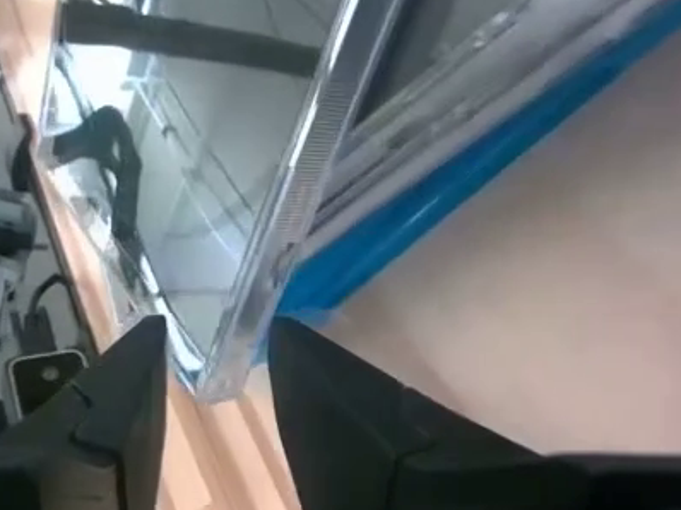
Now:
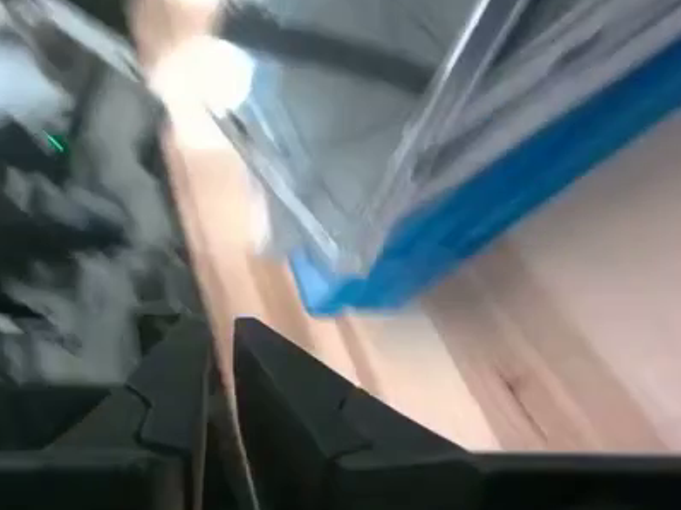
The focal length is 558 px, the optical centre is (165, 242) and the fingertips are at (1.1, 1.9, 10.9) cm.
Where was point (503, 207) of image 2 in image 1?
[369, 257]
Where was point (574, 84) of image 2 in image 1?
[421, 159]
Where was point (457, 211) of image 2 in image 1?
[332, 260]
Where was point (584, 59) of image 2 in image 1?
[421, 136]
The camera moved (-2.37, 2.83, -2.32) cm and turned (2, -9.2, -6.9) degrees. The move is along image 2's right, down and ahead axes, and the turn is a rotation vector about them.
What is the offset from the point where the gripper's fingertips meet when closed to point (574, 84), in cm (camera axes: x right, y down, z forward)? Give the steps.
Match in image 1: (421, 159)
Lens distortion: small
Without the rotation = (421, 159) rotated by (-2, 9.2, 6.9) degrees = (546, 212)
Parallax in y = 212 − 84 = 128 px
Pixels from centre = 212 − 242 = -30 px
Depth = (focal length × move down − pixels from centre × move ahead) ÷ parallax = (558 × 2.83 − (-30) × (-2.32)) ÷ 128 = (1579.14 − 69.6) ÷ 128 = 1509.54 ÷ 128 = 11.8 cm
Right of the camera ≈ 8.8 cm
Down from the camera ≈ -3.4 cm
From the fingertips = (right, down, depth) − fingertips = (8.8, -3.4, 11.8) − (1.1, 1.9, 10.9) = (7.7, -5.3, 0.9) cm
Would closing now pinch that exact spot? no
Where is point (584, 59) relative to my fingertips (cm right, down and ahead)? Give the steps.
Match in image 1: (421, 136)
Lens distortion: small
Without the rotation = (421, 136) rotated by (-2, 9.2, 6.9) degrees = (548, 187)
Parallax in y = 187 − 59 = 128 px
Pixels from centre = 187 − 242 = -55 px
Depth = (focal length × move down − pixels from centre × move ahead) ÷ parallax = (558 × 2.83 − (-55) × (-2.32)) ÷ 128 = (1579.14 − 127.6) ÷ 128 = 1451.54 ÷ 128 = 11.3 cm
Right of the camera = (x − centre x) × depth ÷ focal length = (584 − 165) × 11.3 ÷ 558 = 8.5 cm
Down from the camera = (y − centre y) × depth ÷ focal length = (59 − 242) × 11.3 ÷ 558 = -3.7 cm
From the fingertips = (right, down, depth) − fingertips = (8.5, -3.7, 11.3) − (1.1, 1.9, 10.9) = (7.4, -5.6, 0.4) cm
Would closing now pinch that exact spot? no
